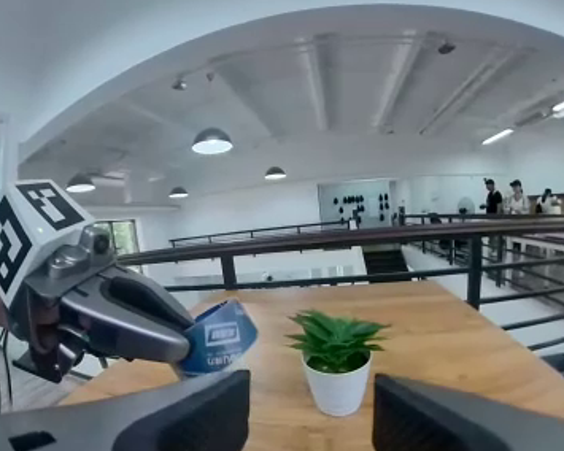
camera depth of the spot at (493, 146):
5.0 m.
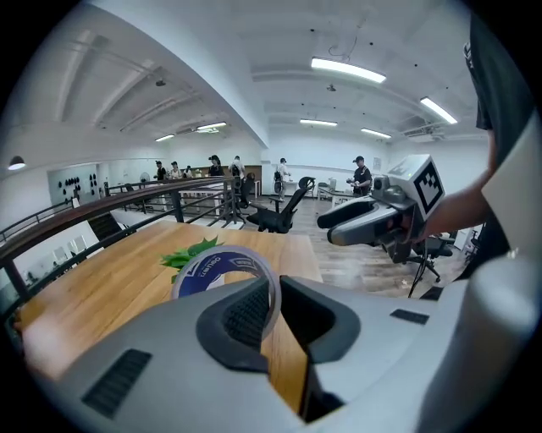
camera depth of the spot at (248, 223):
2.7 m.
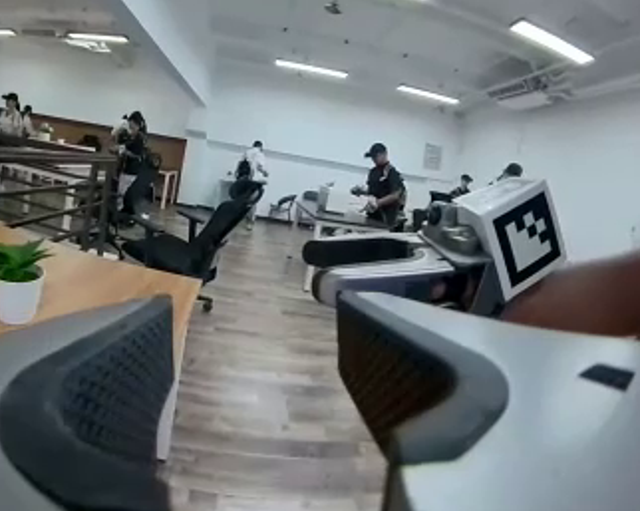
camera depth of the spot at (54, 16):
2.7 m.
